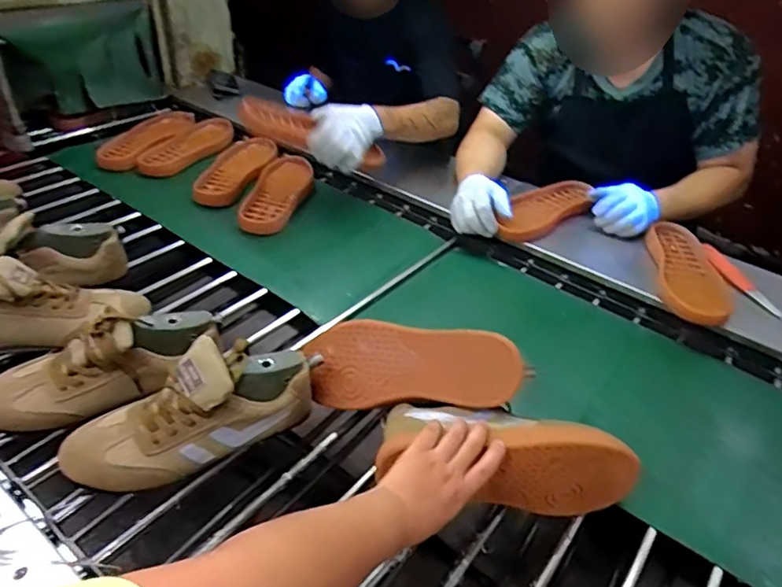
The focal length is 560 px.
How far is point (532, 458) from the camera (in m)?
0.569
